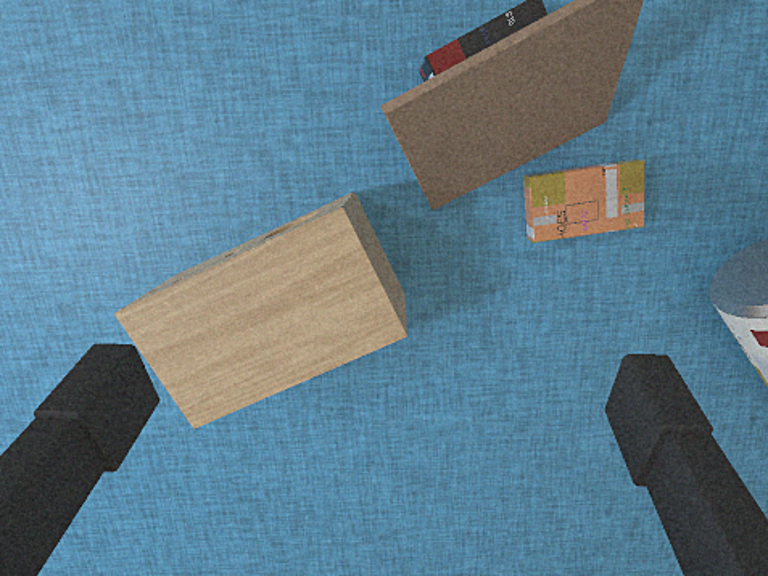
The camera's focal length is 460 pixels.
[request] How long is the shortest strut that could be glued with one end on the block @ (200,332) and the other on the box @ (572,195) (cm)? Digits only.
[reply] 8.0
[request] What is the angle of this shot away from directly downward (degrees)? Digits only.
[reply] 19
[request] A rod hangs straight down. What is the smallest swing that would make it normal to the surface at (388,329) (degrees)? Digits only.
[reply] 0
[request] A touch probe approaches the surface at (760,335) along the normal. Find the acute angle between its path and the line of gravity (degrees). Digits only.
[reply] 63
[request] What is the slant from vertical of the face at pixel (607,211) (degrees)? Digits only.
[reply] 90
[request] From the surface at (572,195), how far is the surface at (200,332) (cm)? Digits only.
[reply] 20.3
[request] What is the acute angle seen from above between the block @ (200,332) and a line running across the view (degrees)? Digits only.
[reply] 25
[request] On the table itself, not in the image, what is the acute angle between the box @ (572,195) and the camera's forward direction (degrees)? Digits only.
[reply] 77
